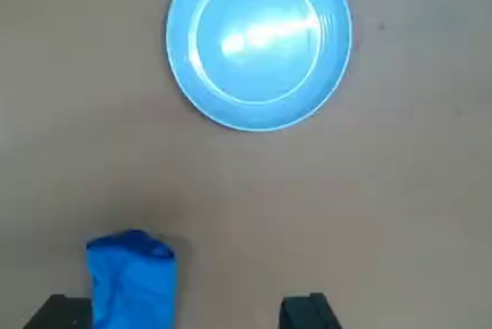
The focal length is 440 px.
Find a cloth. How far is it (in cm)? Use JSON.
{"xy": [132, 295], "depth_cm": 50.2}
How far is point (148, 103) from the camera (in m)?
0.500
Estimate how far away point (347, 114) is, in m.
0.511
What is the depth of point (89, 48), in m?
0.486
